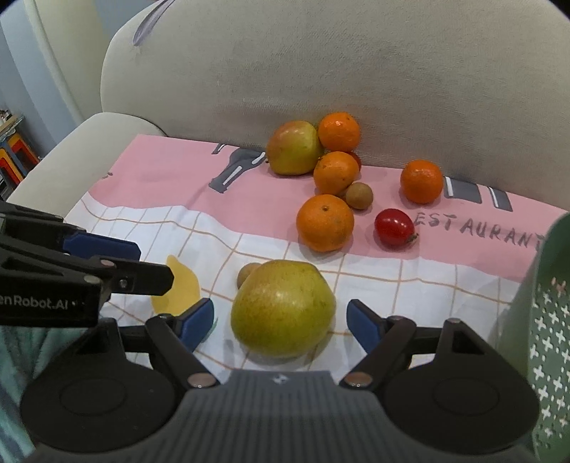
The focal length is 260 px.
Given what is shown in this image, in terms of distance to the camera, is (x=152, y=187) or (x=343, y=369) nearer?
(x=343, y=369)

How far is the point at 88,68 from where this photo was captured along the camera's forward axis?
102.8cm

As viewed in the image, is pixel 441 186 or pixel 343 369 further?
pixel 441 186

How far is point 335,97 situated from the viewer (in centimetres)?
25.4

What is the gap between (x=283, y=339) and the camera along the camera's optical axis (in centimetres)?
13.4

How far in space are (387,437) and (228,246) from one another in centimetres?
21.7

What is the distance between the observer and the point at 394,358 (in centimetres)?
6.5

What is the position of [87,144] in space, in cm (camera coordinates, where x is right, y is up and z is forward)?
(-34.8, 17.4, 37.8)

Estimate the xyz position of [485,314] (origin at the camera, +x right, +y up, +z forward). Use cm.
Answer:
(15.4, -5.5, 15.0)

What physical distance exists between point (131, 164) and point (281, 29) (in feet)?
0.940

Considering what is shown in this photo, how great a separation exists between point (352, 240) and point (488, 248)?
12.3cm

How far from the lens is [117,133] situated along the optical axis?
1.315ft

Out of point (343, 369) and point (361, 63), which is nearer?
point (343, 369)

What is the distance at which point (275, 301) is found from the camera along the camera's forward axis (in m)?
0.134

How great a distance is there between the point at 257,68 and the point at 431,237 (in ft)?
0.854

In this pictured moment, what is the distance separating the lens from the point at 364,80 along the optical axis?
0.228 m

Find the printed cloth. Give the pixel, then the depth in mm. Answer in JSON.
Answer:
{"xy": [157, 185], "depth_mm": 319}

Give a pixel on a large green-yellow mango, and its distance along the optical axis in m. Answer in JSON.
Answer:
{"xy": [283, 308], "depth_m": 0.133}

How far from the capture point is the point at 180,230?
0.825 feet
